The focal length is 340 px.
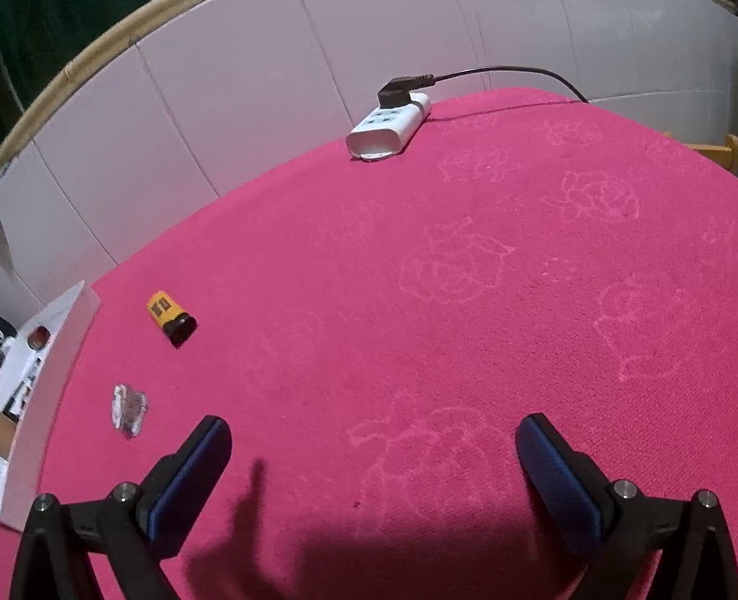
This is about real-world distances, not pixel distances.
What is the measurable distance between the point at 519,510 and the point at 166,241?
441 mm

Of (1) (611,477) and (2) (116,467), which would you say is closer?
(1) (611,477)

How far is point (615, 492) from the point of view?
58 mm

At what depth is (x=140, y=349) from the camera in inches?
9.18

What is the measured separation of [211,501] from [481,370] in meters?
0.137

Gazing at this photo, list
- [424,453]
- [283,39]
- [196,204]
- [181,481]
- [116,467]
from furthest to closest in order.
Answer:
[196,204]
[283,39]
[116,467]
[424,453]
[181,481]

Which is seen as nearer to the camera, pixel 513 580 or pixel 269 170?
pixel 513 580

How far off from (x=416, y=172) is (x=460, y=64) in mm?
248

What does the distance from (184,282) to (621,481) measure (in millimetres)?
324

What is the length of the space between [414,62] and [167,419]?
451 mm

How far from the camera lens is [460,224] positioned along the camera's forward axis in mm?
200

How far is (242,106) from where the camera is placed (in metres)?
0.342

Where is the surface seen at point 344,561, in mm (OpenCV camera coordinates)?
(-9, 93, 96)

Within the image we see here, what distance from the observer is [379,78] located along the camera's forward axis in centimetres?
36.1

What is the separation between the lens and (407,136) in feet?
0.986

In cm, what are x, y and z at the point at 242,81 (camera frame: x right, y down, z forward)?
(-14.7, -25.7, 32.2)

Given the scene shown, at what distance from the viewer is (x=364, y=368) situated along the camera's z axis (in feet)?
0.504

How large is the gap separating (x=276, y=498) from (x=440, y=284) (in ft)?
0.418

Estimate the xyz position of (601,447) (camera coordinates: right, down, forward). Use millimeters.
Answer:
(82, 51, 92)

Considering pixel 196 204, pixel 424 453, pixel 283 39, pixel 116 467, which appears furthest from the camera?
pixel 196 204

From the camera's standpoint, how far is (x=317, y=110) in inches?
14.56

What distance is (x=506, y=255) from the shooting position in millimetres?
170

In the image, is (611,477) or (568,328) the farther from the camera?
(568,328)
